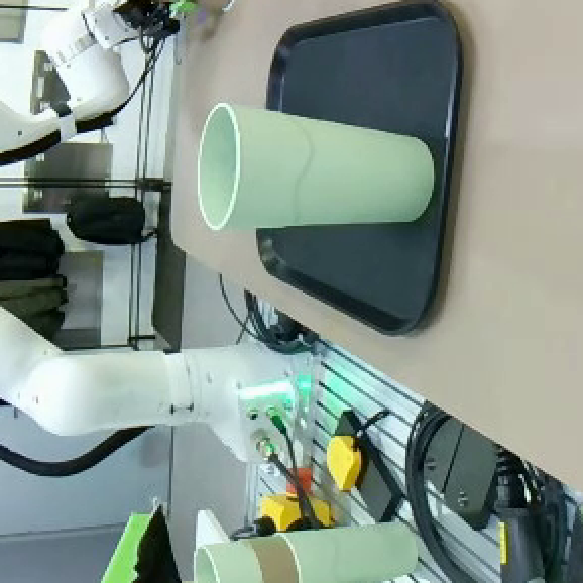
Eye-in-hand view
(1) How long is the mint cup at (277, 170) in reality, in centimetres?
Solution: 17.3
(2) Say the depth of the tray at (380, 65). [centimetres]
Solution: 59.2
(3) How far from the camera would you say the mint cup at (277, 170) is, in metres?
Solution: 0.458
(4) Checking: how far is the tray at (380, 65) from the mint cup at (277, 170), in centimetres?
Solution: 19.4
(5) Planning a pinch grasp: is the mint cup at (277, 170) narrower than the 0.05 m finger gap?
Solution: no
